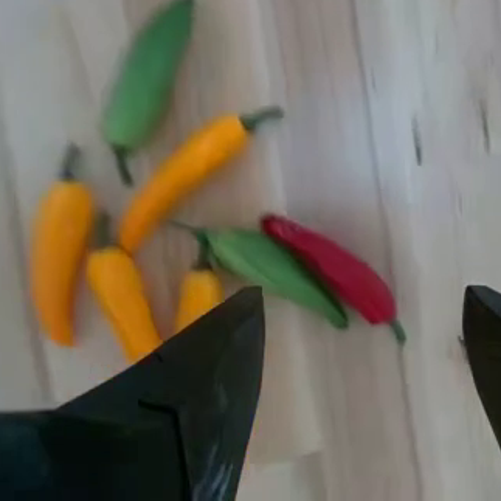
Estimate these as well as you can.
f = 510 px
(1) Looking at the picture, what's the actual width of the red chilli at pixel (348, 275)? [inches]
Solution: About 0.5 in.
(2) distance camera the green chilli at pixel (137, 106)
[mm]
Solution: It's about 158 mm away.
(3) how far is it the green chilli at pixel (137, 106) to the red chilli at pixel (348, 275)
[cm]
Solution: The distance is about 8.7 cm.
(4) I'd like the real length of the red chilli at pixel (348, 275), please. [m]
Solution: Best guess, 0.055 m.
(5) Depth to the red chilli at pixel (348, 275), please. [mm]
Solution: About 171 mm from the camera.
